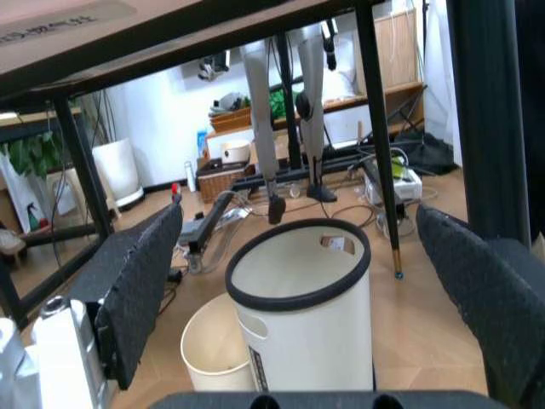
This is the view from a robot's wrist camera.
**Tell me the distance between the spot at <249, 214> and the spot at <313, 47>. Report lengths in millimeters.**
943 millimeters

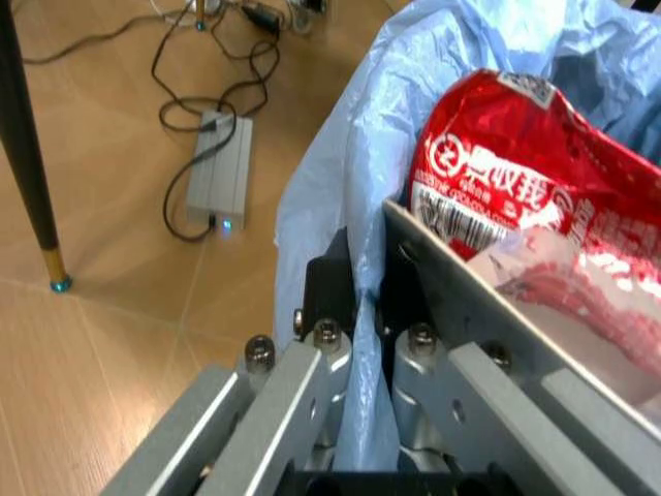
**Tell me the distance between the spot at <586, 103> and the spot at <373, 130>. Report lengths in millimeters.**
112 millimeters

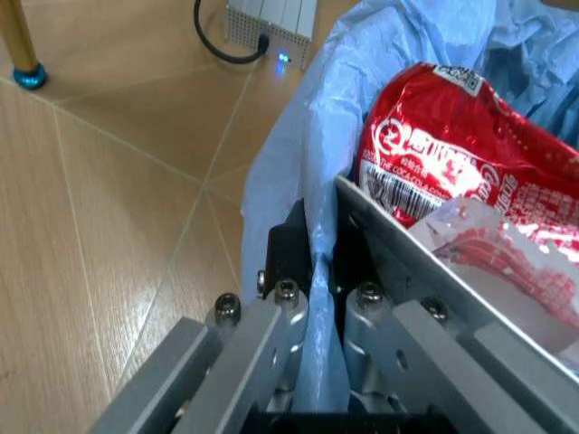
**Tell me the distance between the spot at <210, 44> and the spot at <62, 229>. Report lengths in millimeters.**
254 millimeters

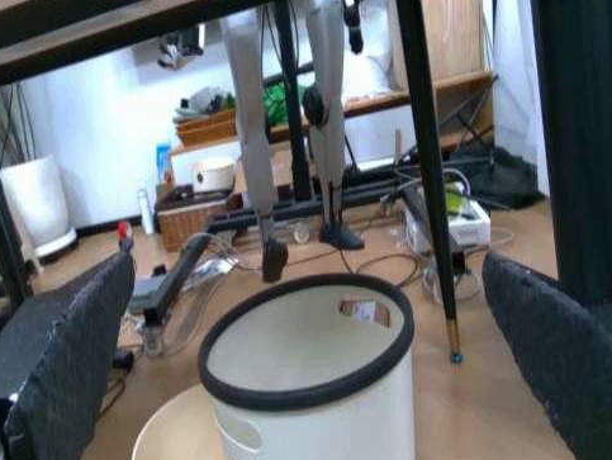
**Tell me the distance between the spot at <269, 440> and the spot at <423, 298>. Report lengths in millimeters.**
1093 millimeters

